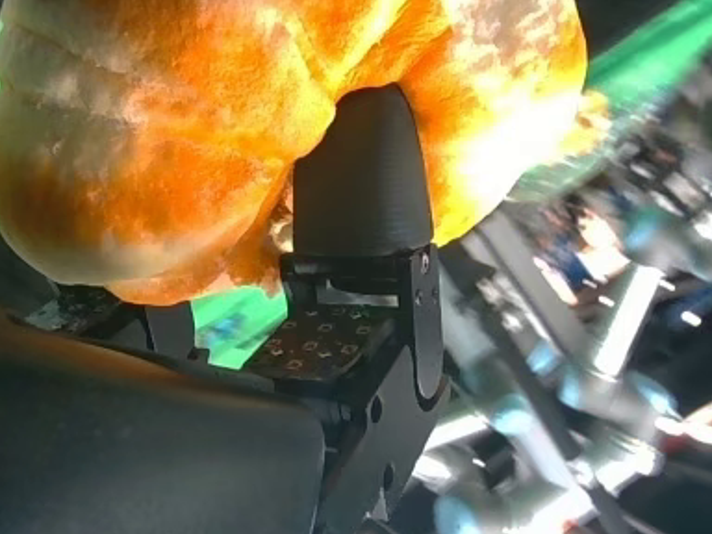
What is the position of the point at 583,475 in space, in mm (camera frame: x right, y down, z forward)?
(272, 249, 873)

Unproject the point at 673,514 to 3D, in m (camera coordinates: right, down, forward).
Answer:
(2.031, 1.579, 4.661)

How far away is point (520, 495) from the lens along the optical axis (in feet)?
4.873

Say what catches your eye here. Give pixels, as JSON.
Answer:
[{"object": "bread", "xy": [286, 45]}]

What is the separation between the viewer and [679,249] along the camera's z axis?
3.933ft

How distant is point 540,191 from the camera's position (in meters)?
1.080

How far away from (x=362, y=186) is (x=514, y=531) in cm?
149.0

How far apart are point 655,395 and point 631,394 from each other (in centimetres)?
5.6

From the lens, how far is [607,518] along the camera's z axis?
87.1 cm

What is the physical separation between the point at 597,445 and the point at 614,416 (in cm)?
7.2

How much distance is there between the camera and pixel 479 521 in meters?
1.426

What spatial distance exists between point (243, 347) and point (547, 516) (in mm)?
762

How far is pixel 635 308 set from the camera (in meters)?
1.369

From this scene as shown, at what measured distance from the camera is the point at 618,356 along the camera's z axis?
1418mm

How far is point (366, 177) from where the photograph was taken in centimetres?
11.2
